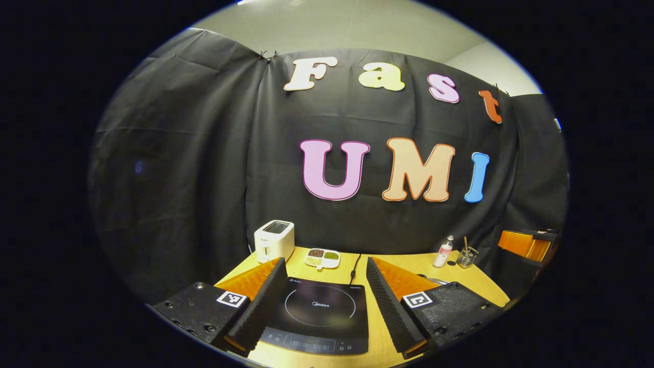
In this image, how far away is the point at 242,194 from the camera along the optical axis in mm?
761

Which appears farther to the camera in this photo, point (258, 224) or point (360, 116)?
point (258, 224)

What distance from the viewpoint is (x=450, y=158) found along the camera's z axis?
2.008ft

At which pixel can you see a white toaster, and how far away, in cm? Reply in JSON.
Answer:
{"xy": [274, 239], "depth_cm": 54.9}

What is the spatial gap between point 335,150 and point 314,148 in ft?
0.318

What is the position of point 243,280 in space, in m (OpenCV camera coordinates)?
(-0.062, 0.080, 0.091)

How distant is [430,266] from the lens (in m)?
0.577

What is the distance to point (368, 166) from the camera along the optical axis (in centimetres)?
69.1

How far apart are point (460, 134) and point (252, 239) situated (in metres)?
1.283

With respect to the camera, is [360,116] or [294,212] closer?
[360,116]

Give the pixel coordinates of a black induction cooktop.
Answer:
[317, 312]

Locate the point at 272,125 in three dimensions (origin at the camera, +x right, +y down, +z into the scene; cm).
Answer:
(-28.1, -35.6, 75.5)

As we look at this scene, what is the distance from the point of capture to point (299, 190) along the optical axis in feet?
2.516

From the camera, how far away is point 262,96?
743mm

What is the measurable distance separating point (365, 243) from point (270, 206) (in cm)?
51.1

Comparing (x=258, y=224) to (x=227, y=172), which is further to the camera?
(x=258, y=224)

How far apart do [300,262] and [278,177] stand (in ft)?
1.526

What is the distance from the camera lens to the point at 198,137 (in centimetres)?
50.1

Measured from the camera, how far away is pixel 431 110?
596 mm
